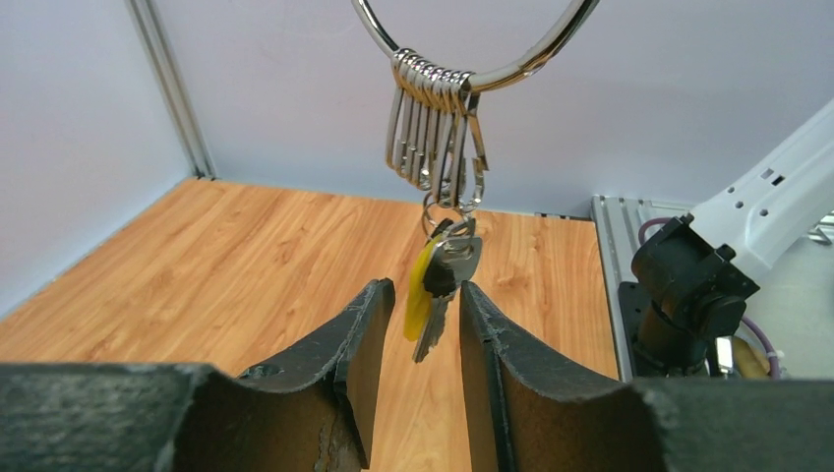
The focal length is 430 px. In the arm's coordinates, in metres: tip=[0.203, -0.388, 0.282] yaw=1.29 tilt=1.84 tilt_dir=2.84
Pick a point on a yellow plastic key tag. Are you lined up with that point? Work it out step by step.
Yellow plastic key tag: pixel (418, 305)
Where the gripper would land if lowered straight down: (420, 289)
Error right in the image ~ 0.000 m
Error up in the image ~ -0.014 m
Image right, in the arm's axes = (cos(yaw), sin(yaw)) = (cos(1.29), sin(1.29)) = (0.277, 0.961)
Image up, in the arm's axes = (-sin(yaw), cos(yaw)) = (-0.961, 0.277)
Move = error right * image right + error up * image up = 0.000 * (0.277, 0.961) + (-0.014) * (-0.961, 0.277) = (0.013, -0.004) m
New position = tip + move = (0.203, -0.388) + (0.013, -0.004) = (0.216, -0.392) m
Length of the move = sqrt(0.013**2 + (-0.004)**2) = 0.014 m
Lined up (within 0.02 m)? 0.014 < 0.02, so yes
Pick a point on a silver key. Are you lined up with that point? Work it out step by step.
Silver key: pixel (455, 253)
Where the gripper would land if lowered straight down: (420, 289)
Error right in the image ~ 0.012 m
Error up in the image ~ -0.008 m (measured in the arm's xy plane; from this camera angle, the point appears above the landing spot)
Image right, in the arm's axes = (cos(yaw), sin(yaw)) = (cos(1.29), sin(1.29)) = (0.277, 0.961)
Image up, in the arm's axes = (-sin(yaw), cos(yaw)) = (-0.961, 0.277)
Move = error right * image right + error up * image up = 0.012 * (0.277, 0.961) + (-0.008) * (-0.961, 0.277) = (0.011, 0.009) m
New position = tip + move = (0.203, -0.388) + (0.011, 0.009) = (0.214, -0.379) m
Length of the move = sqrt(0.011**2 + 0.009**2) = 0.014 m
Lined up (within 0.02 m)? 0.014 < 0.02, so yes
